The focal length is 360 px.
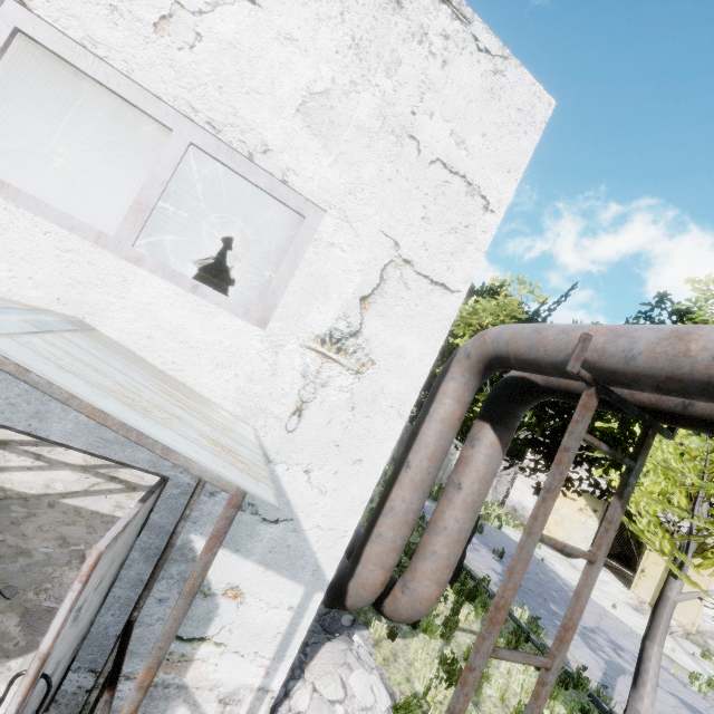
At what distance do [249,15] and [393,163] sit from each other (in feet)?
5.74

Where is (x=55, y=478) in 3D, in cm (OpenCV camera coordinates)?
(-520, 209, 616)

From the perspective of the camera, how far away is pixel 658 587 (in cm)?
1852

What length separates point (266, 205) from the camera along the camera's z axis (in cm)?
937

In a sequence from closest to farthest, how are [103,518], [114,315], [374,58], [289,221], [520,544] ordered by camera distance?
[114,315]
[520,544]
[374,58]
[103,518]
[289,221]

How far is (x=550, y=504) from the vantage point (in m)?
3.26

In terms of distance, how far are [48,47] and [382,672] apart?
27.0ft

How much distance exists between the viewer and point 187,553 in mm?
3363

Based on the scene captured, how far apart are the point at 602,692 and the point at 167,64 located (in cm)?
1259

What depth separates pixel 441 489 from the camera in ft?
75.4

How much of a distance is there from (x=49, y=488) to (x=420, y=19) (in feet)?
27.2

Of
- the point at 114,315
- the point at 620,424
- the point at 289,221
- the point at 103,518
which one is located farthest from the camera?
the point at 289,221

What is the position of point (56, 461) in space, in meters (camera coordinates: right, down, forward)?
(-5.59, 1.94, 6.64)

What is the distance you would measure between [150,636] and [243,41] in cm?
544

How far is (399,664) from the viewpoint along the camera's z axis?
5906 mm

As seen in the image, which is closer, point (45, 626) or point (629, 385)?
point (629, 385)

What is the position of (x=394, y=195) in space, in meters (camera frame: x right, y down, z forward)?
(0.39, -1.70, 3.77)

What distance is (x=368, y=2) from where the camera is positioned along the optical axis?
3.49m

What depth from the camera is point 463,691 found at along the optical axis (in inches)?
122

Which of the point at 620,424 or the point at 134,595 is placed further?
the point at 620,424

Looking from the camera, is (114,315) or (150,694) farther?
(150,694)

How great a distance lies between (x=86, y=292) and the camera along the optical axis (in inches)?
114

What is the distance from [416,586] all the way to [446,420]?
242 centimetres
